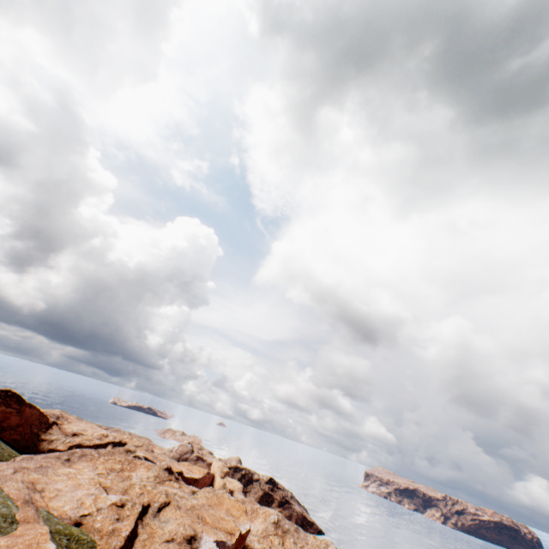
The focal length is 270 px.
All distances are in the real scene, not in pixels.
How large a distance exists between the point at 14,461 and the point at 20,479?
9.85 meters

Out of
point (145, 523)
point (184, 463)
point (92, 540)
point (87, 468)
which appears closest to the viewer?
point (92, 540)

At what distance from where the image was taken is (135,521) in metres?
35.4

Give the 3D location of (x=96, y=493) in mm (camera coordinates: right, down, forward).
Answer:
(-25208, 31039, 38875)

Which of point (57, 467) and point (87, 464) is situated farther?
point (87, 464)

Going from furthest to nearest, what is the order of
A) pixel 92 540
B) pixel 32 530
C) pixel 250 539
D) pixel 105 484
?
pixel 250 539, pixel 105 484, pixel 92 540, pixel 32 530

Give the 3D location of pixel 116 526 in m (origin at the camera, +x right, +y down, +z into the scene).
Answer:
(-19.33, 30.75, 33.53)

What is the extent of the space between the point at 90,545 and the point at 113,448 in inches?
1860

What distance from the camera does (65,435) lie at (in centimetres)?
6625

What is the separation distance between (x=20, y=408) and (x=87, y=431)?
2414 cm

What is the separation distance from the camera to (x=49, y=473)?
1551 inches

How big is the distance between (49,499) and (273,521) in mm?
46214

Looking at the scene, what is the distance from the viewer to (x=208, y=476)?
7650 centimetres

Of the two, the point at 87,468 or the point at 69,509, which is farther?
the point at 87,468

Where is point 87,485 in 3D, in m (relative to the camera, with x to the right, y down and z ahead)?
(-27.25, 30.74, 39.91)

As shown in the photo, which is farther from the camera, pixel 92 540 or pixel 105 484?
pixel 105 484

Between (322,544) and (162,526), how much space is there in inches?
1566

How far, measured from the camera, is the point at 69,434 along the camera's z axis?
67.5 m

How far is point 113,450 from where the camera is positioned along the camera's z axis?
58594 millimetres

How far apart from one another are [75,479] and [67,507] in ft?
26.7

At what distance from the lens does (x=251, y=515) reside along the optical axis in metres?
63.4

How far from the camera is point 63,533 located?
94.7ft

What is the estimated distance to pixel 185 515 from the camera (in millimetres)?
39500
